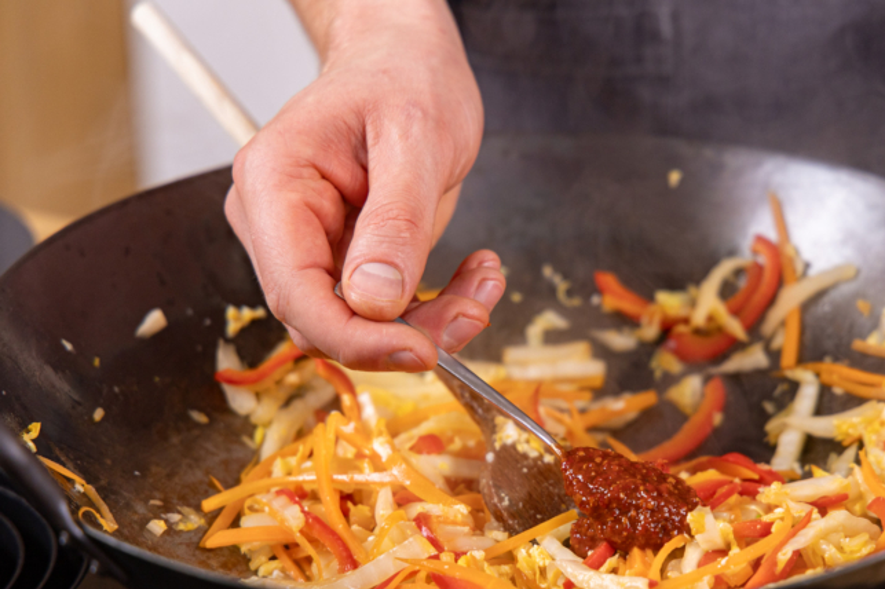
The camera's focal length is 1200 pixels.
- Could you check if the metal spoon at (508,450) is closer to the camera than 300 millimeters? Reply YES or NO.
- NO
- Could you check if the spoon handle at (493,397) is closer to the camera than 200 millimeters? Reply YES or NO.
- NO
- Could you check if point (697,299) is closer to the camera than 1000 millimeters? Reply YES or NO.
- YES
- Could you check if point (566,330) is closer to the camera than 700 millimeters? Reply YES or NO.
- YES
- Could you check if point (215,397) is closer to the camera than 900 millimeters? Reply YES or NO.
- YES
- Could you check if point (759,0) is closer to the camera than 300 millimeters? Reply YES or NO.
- NO
